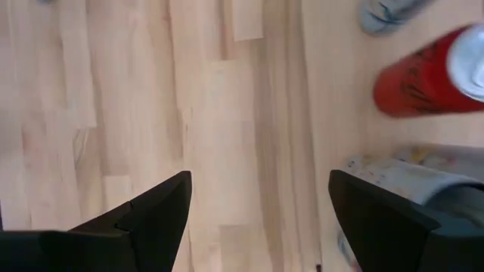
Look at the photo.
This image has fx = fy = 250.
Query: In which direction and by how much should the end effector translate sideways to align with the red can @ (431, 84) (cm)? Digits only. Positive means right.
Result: 13.5
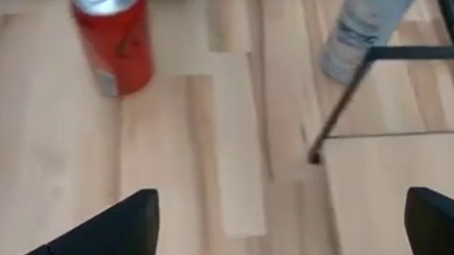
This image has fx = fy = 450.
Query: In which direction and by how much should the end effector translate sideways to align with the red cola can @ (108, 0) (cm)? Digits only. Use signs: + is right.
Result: -12.2
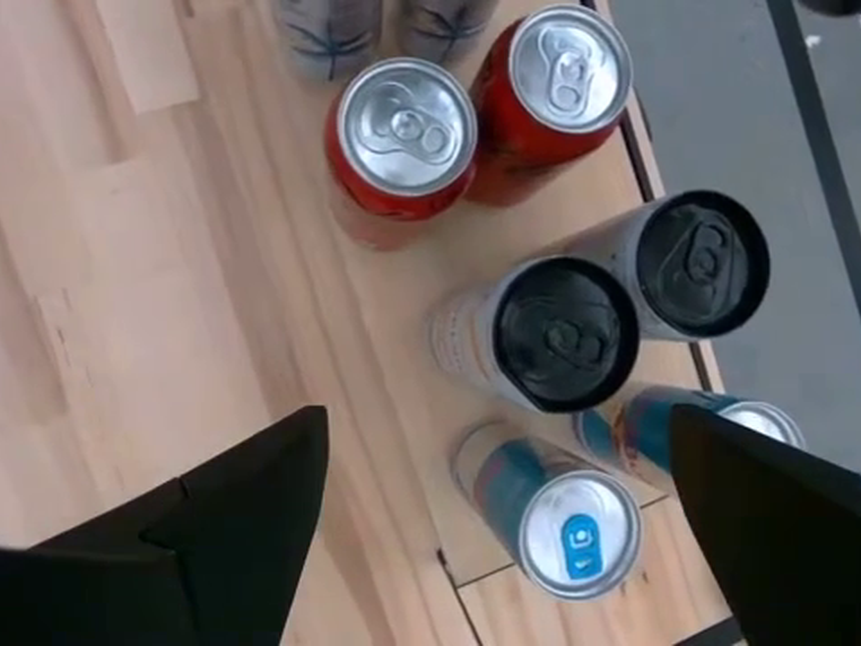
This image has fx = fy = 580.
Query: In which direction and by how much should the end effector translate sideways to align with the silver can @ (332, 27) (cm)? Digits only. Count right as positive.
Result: -6.8
